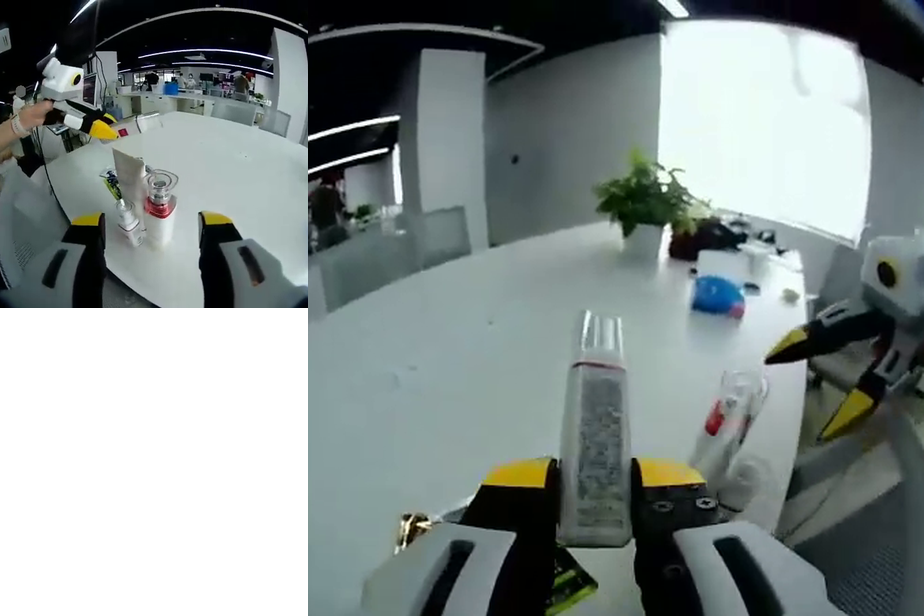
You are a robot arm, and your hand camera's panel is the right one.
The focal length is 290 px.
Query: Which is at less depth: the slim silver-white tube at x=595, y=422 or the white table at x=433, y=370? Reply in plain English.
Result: That's the slim silver-white tube.
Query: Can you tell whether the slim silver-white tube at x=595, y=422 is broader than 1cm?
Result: yes
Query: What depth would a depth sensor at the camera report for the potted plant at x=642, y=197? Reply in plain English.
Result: Maybe 85.3cm.
